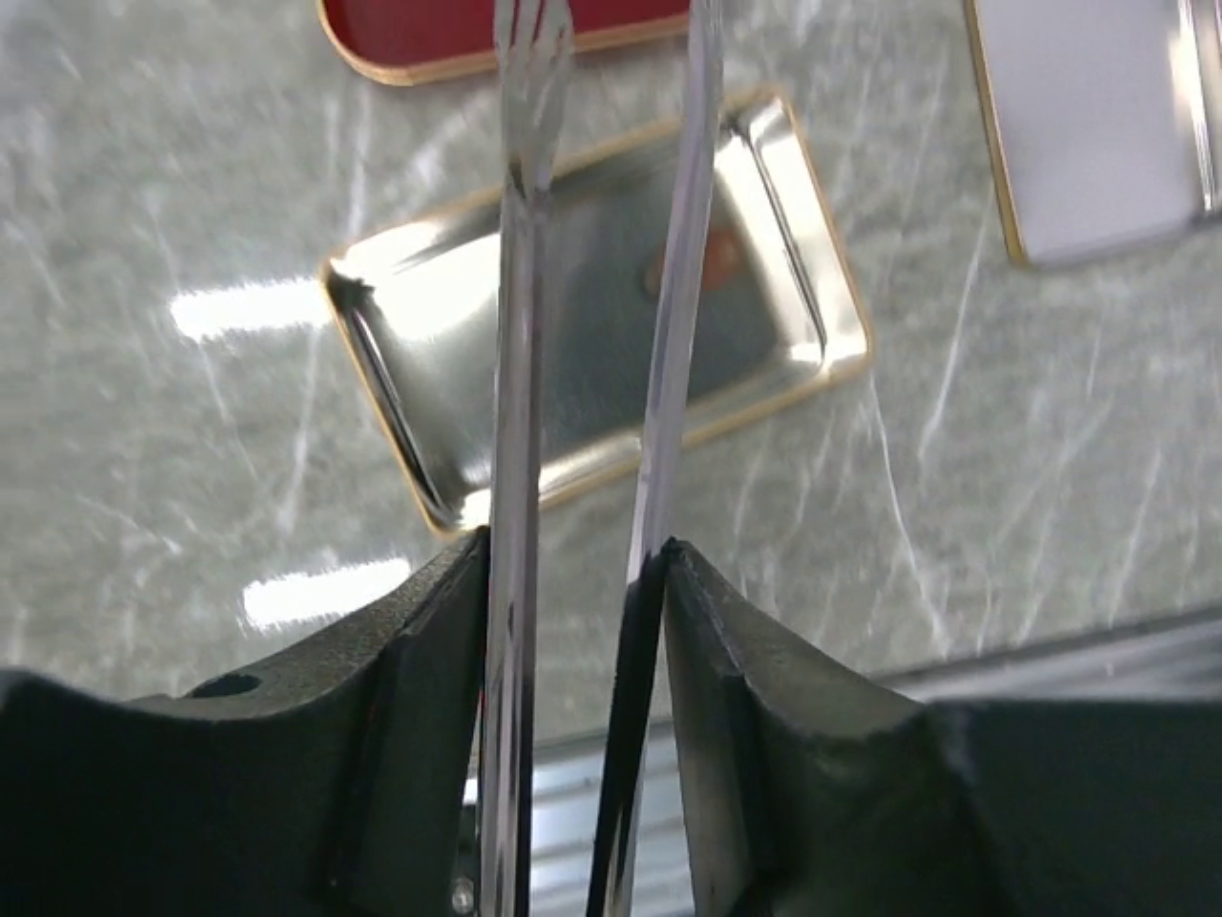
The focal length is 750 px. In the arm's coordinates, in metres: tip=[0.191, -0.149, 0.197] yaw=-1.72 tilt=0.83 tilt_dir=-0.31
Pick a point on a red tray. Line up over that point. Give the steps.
Red tray: pixel (401, 42)
Where the gripper would land: (525, 476)
Gap right in the picture ≈ -0.053 m
Gap up in the picture ≈ 0.180 m
Picture right, in the arm's axes = (cos(yaw), sin(yaw)) = (cos(-1.72), sin(-1.72)) = (-0.149, -0.989)
Picture up, in the arm's axes = (-sin(yaw), cos(yaw)) = (0.989, -0.149)
Move = gap right · picture right + gap up · picture up = -0.053 · (-0.149, -0.989) + 0.180 · (0.989, -0.149) = (0.186, 0.026) m
Goal = tip + move = (0.191, -0.149) + (0.186, 0.026) = (0.377, -0.123) m
Length of the move = √(0.186² + 0.026²) = 0.188 m
Lined up already (within 0.02 m)? 0.188 ≥ 0.02, so no
